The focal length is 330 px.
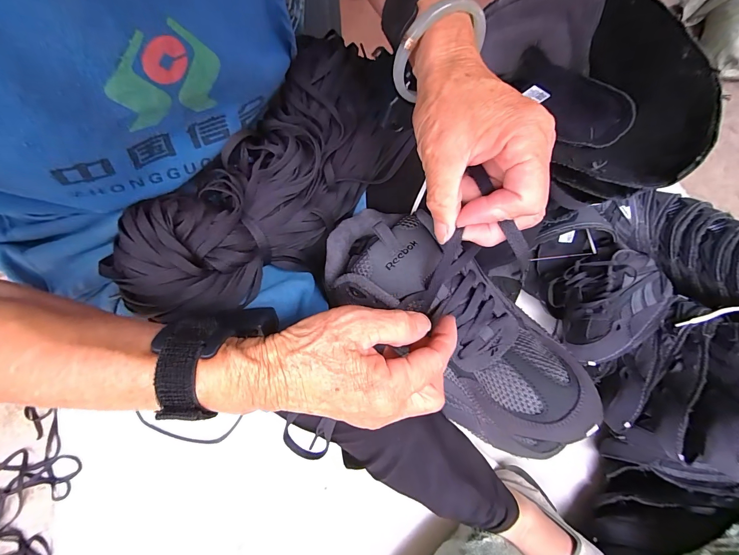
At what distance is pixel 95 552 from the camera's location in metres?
0.53

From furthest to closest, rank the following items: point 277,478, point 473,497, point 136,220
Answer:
1. point 277,478
2. point 473,497
3. point 136,220

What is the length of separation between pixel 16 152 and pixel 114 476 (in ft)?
2.01

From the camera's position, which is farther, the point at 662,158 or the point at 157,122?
the point at 662,158

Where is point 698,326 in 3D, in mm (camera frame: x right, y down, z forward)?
(467, 69, 472)

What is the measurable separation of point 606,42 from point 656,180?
0.516ft

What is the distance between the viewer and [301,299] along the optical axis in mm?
291

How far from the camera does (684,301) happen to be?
1.670 ft

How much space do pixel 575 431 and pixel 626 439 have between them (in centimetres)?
44.0

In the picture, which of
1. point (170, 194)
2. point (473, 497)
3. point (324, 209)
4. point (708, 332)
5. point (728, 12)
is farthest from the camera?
point (728, 12)

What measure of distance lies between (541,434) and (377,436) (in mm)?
123

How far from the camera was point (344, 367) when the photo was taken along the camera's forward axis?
17.9cm

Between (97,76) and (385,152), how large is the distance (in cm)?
21.7

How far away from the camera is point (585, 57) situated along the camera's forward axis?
334mm

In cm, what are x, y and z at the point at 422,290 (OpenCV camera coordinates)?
(4.1, 1.0, 25.8)

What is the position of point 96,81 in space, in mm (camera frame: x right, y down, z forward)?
(-137, -99, 168)

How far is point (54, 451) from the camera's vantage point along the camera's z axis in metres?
0.57

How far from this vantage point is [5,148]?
0.560ft

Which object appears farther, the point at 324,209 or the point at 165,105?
the point at 324,209

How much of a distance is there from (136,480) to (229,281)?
0.53 meters

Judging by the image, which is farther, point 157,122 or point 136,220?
point 136,220

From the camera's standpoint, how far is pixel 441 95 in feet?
0.61

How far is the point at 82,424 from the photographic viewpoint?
1.912ft
